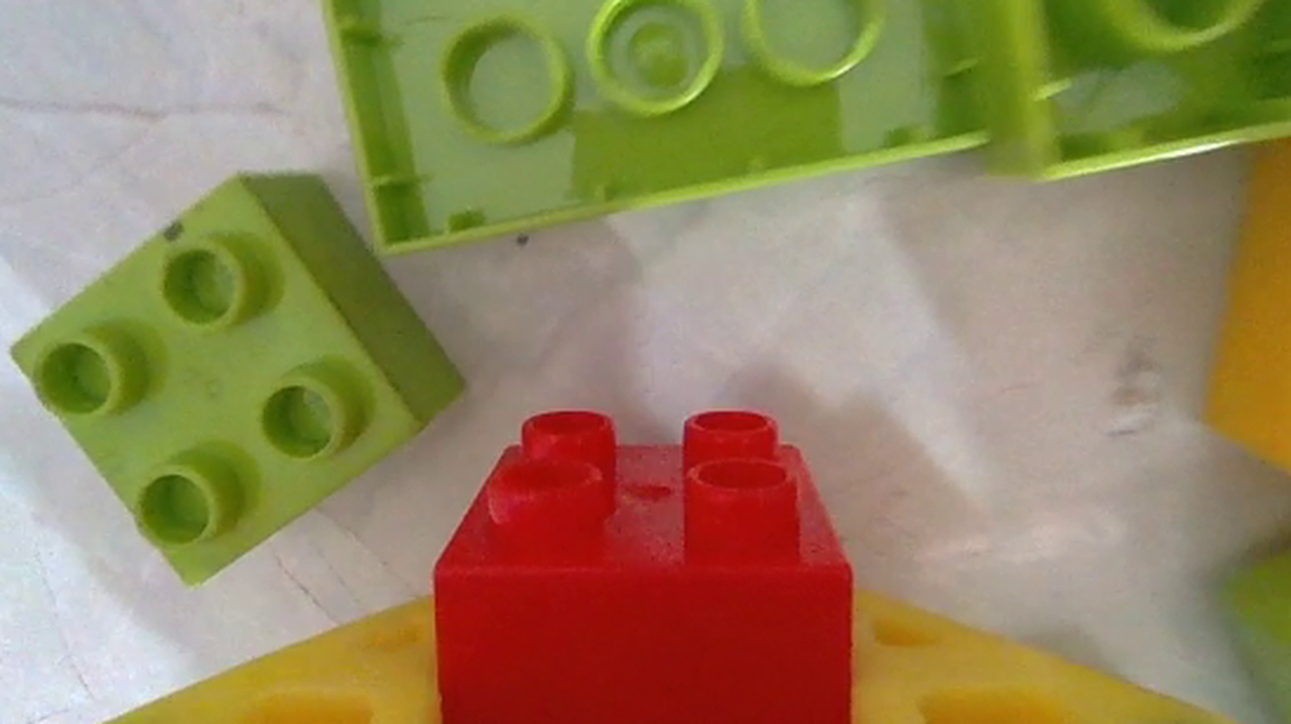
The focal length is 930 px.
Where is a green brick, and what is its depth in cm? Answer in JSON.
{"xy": [245, 360], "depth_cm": 9.2}
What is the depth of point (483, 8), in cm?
9.5
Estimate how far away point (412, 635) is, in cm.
7.9
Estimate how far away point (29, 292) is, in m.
0.11
